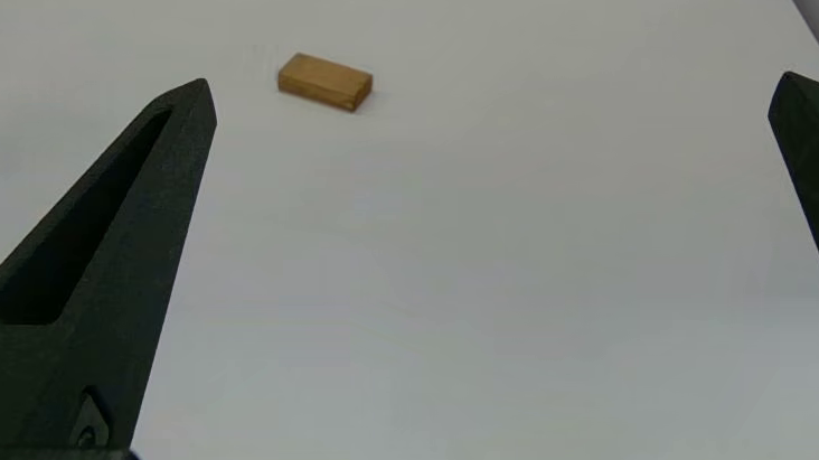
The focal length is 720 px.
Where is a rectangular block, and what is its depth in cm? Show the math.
Pixel: (323, 82)
Edges: (281, 69), (368, 95)
Size in the image = sqrt((368 - 281)^2 + (95 - 69)^2) = 91 px
True size ≈ 6.1 cm
Distance = focal length * true size / size in the image = 720 * 6.1 / 91 = 48.3 cm
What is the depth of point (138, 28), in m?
0.540
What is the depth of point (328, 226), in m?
0.396
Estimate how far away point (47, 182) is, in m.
0.411
